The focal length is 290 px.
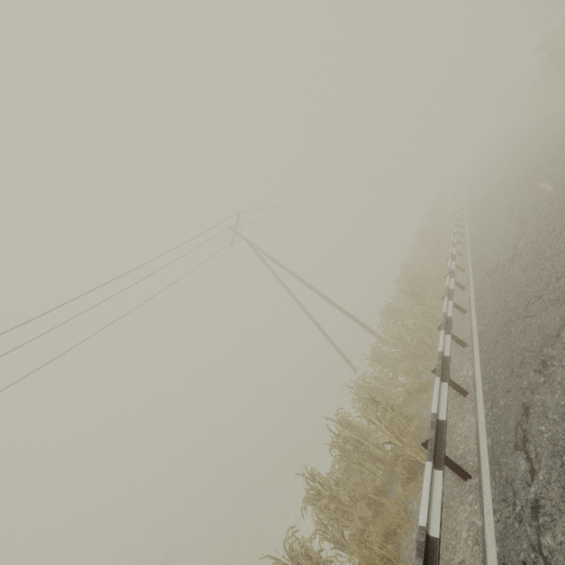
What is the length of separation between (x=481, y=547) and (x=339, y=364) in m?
28.4

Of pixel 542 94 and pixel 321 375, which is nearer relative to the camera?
pixel 542 94

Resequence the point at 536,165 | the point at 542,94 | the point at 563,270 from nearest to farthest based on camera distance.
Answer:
the point at 563,270 < the point at 536,165 < the point at 542,94

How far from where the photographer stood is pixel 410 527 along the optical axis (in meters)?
5.30

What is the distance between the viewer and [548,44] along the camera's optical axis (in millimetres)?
20776

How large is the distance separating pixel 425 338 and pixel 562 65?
20.9 meters

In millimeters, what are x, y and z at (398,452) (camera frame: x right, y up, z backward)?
(2547, -3722, -6288)

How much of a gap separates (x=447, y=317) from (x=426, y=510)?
5795mm

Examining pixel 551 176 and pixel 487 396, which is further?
pixel 551 176

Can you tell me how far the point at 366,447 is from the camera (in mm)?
7575

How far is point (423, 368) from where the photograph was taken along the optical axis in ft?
30.6

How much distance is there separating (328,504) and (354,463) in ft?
4.06

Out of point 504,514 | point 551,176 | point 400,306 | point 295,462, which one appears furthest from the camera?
point 295,462

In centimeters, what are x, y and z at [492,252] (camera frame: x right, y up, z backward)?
(785, 111, -1071)

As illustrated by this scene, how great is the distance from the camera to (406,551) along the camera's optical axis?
5085 millimetres

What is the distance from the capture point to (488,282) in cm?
929

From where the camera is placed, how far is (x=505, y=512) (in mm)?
3819

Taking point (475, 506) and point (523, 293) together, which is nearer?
point (475, 506)

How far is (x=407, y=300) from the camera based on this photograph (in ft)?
37.7
